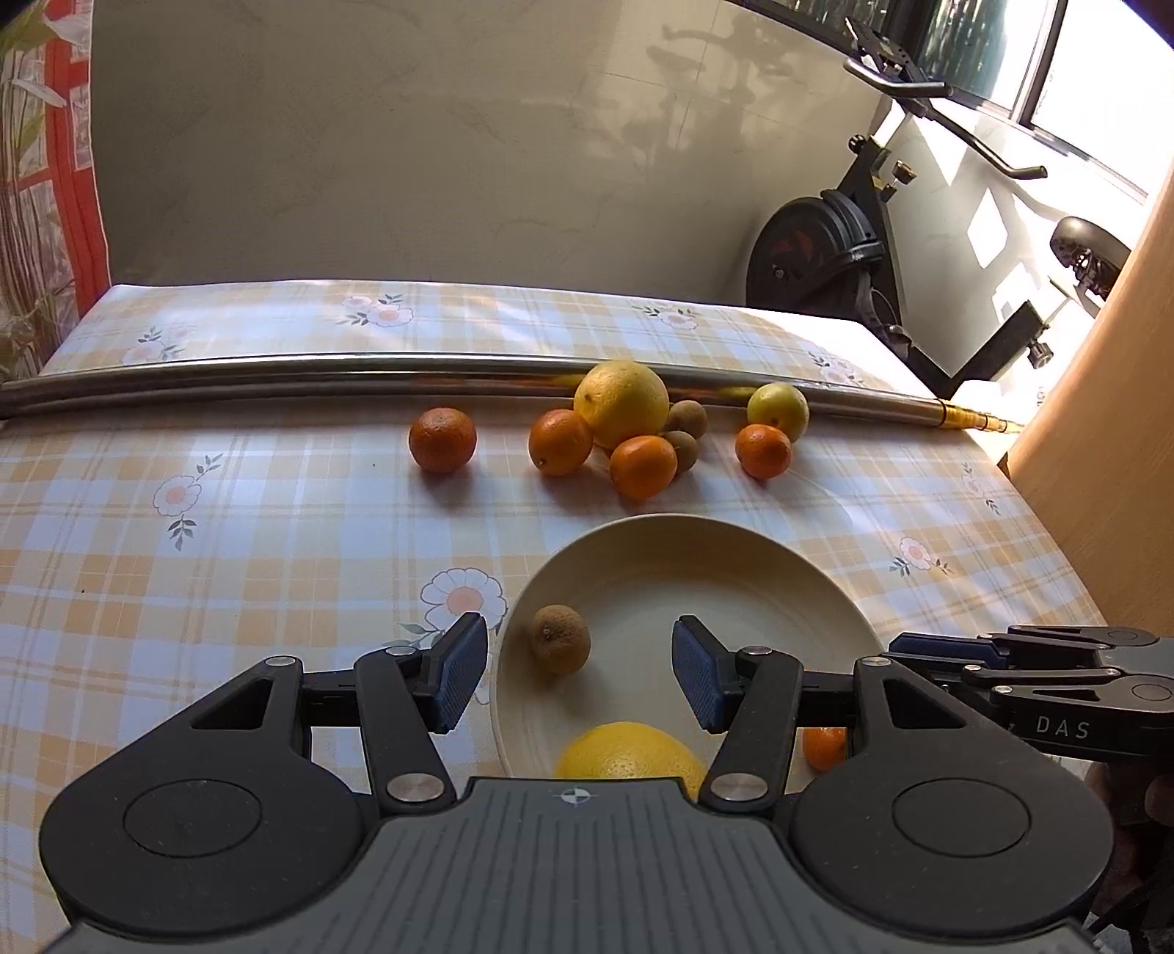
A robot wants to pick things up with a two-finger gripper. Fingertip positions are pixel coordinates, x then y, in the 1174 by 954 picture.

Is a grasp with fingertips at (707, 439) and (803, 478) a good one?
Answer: Yes

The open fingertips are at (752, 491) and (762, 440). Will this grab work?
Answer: Yes

